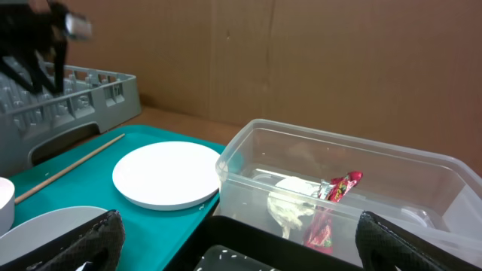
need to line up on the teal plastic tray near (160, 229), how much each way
104 millimeters left; 174 millimeters down
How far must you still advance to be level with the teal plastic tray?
165 millimeters
